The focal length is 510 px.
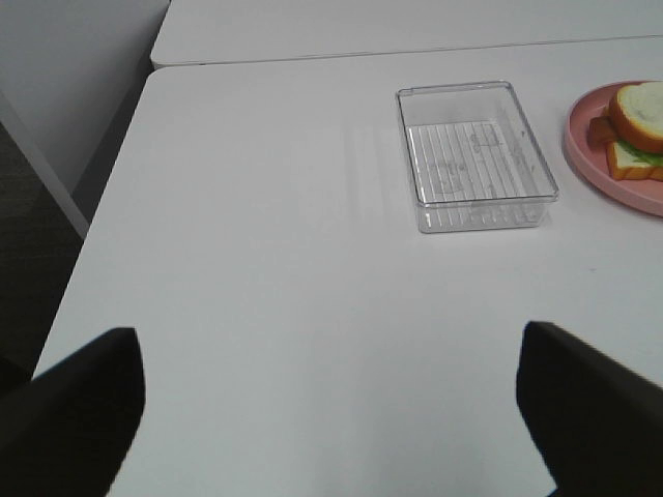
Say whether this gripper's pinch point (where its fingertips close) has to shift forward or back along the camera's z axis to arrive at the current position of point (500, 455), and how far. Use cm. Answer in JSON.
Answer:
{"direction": "forward", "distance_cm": 25.3}

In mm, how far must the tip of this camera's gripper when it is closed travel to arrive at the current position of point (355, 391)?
309

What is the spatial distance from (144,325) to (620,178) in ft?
1.64

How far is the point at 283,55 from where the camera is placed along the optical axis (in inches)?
29.76

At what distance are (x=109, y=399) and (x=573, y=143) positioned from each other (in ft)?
1.82

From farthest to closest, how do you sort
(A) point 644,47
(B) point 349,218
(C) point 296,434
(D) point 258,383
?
(A) point 644,47
(B) point 349,218
(D) point 258,383
(C) point 296,434

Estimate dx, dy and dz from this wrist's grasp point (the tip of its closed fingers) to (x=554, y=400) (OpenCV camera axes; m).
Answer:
(0.046, 0.004, -0.016)

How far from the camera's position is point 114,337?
10.9 cm

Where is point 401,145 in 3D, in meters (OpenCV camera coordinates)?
(0.086, -0.096, 0.609)

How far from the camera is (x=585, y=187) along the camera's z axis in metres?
0.55

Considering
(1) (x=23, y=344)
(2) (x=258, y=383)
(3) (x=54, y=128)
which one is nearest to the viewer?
(2) (x=258, y=383)

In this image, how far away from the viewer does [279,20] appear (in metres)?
0.82

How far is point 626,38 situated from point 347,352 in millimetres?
623

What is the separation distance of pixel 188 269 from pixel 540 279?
0.34 m

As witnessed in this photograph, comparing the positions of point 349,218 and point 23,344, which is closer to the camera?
point 349,218

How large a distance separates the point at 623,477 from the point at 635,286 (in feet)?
1.46

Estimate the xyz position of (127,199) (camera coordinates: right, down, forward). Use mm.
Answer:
(-226, -30, 577)

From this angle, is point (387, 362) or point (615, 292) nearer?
point (387, 362)

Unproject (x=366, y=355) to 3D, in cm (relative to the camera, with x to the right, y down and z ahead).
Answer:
(3.1, 11.0, 43.3)

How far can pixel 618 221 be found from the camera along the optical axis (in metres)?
0.52

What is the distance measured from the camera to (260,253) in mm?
514

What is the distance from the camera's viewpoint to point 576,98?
649mm

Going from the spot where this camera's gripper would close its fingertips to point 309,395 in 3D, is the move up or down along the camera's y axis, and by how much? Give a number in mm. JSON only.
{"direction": "down", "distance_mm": 105}

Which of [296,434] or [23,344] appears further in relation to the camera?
[23,344]

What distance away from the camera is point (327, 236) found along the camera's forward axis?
0.52m

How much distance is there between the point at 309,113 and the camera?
66.2 cm

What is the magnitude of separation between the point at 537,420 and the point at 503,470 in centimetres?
29.6
